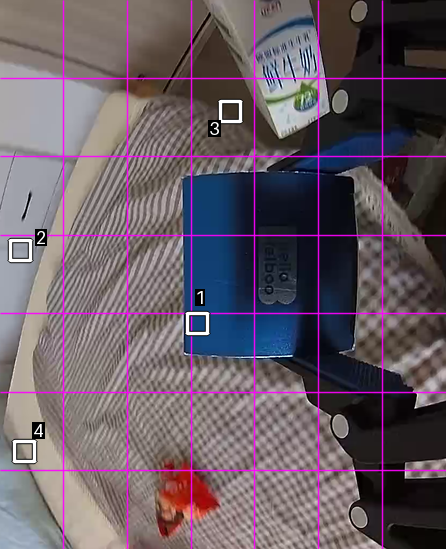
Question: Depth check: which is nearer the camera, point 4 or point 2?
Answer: point 4

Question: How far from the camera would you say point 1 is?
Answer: 10.8 cm

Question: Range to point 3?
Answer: 96.7 cm

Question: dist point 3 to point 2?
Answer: 100.5 cm

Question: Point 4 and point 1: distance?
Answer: 136.5 cm

